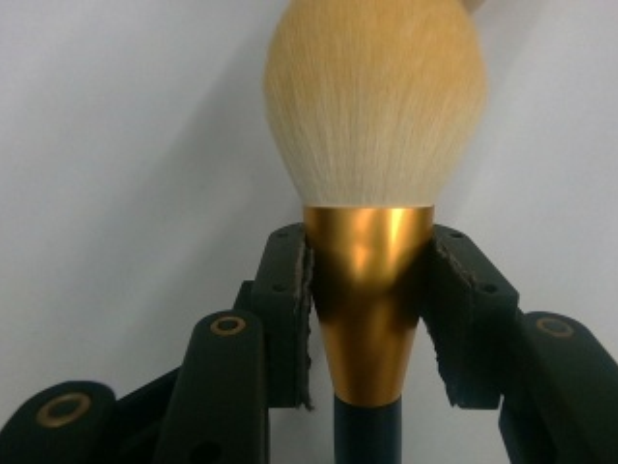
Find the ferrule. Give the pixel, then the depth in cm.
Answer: (367, 290), 8.0 cm
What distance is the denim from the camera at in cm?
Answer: no denim in this image
